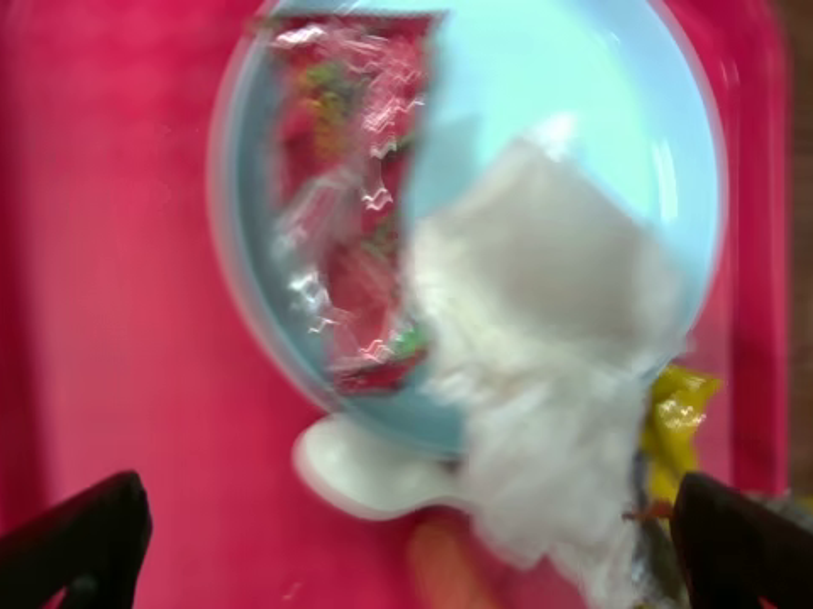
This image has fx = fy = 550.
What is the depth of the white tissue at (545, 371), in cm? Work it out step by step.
Actual size: about 7.0 cm
Edges: (435, 393), (679, 345)
Size in the image = sqrt((679 - 435)^2 + (393 - 345)^2) = 249 px
Depth = focal length * actual size / size in the image = 550 * 7.0 / 249 = 15.5 cm
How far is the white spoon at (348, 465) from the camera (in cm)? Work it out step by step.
Actual size: about 5.6 cm
Edges: (297, 441), (431, 505)
Size in the image = sqrt((431 - 297)^2 + (505 - 441)^2) = 148 px
Depth = focal length * actual size / size in the image = 550 * 5.6 / 148 = 20.8 cm
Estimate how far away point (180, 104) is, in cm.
17.7
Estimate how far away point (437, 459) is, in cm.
20.0
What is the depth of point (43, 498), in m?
0.170
